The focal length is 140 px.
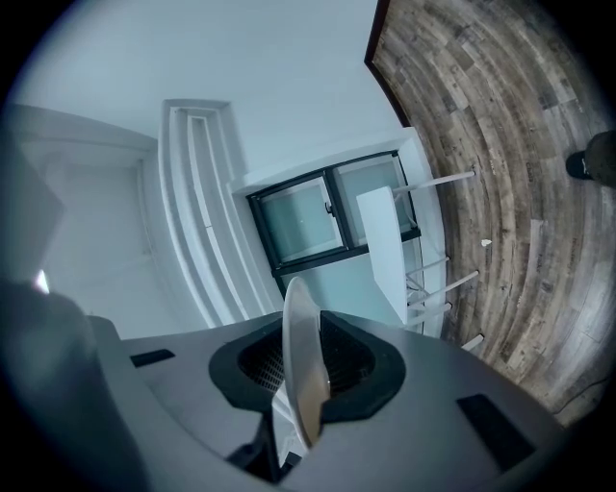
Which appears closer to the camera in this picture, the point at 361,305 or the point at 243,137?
the point at 243,137

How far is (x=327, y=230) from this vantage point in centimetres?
154.0

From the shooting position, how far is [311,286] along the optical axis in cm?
166.5

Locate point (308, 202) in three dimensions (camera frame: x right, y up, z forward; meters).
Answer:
(-0.017, 0.426, 1.500)

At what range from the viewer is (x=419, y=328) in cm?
160.0

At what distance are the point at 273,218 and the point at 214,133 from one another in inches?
45.37

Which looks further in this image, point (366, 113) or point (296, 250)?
point (296, 250)

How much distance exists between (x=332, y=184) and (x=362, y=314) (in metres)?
1.587

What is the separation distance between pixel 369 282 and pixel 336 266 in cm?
43.4

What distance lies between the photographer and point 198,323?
1301 mm

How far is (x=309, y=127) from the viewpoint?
3.464 ft

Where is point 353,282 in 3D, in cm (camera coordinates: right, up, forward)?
(50.1, -45.5, 160.1)

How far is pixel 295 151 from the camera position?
3.642 ft

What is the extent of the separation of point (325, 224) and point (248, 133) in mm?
1195

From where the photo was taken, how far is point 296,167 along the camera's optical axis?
1140 millimetres

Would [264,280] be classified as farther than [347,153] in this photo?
Yes

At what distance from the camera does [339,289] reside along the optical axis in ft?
5.372

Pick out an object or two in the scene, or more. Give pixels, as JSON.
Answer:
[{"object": "plate", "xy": [300, 356]}]
